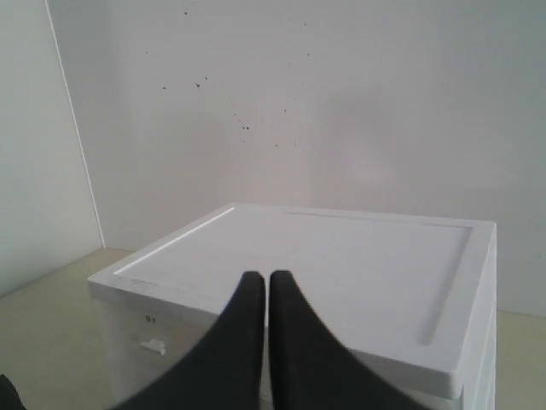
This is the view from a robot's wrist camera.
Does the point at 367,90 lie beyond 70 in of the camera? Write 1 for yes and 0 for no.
0
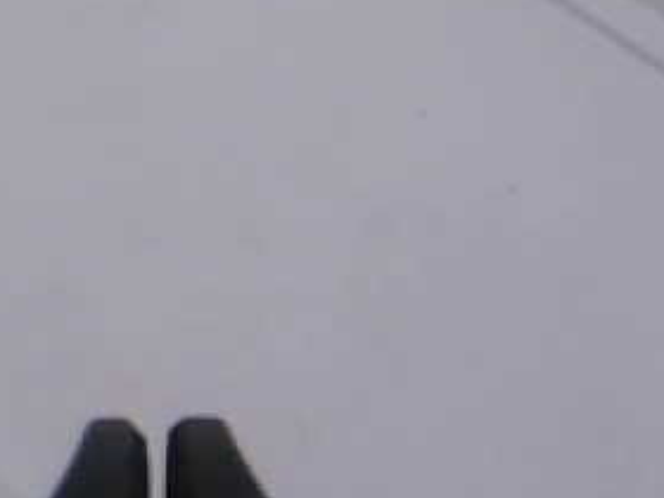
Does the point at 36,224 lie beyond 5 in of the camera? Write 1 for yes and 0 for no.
1
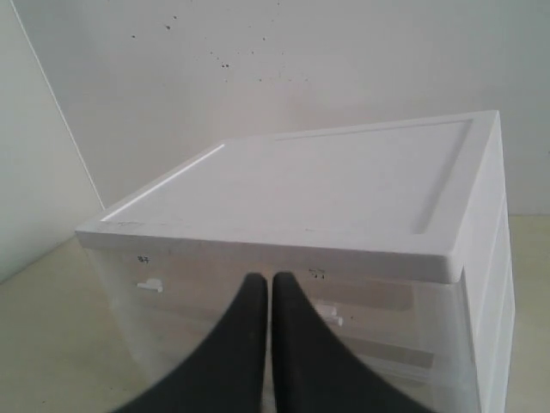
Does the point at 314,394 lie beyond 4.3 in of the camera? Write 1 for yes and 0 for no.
0
